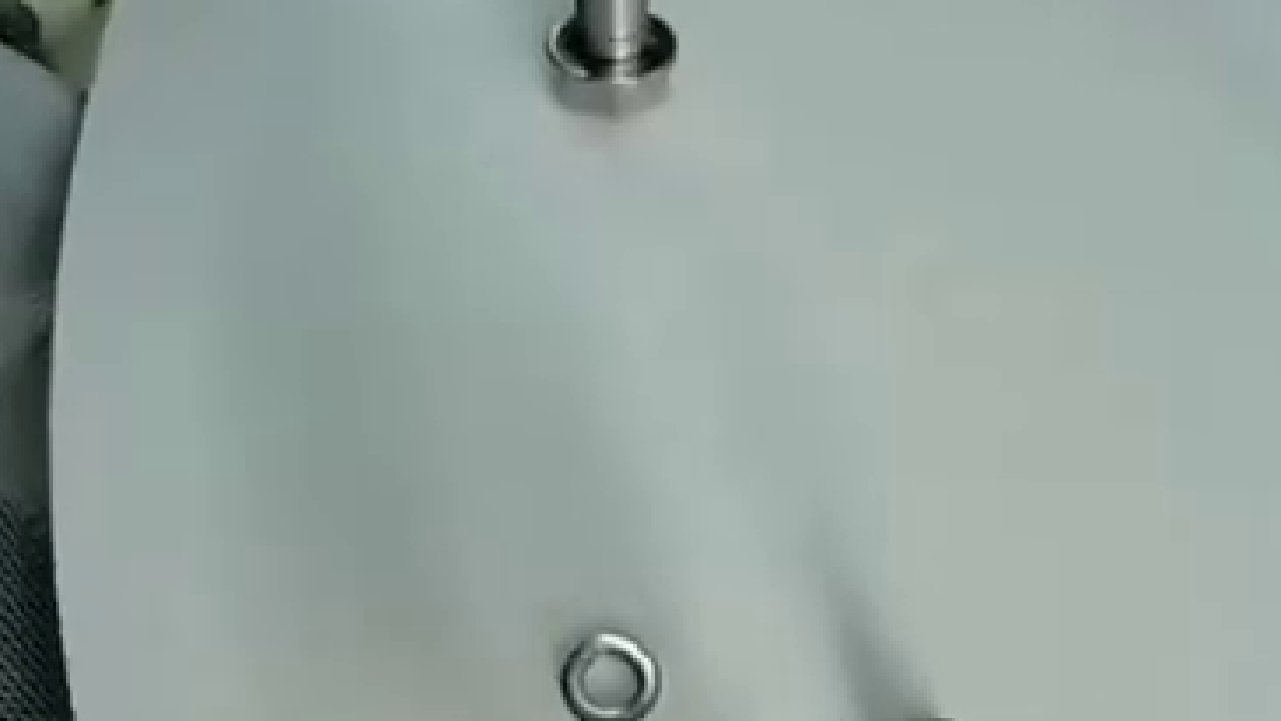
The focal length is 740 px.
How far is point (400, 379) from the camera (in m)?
0.17
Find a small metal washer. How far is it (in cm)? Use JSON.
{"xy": [607, 645], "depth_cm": 14.5}
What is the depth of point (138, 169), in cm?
20.9
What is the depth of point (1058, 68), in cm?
20.6
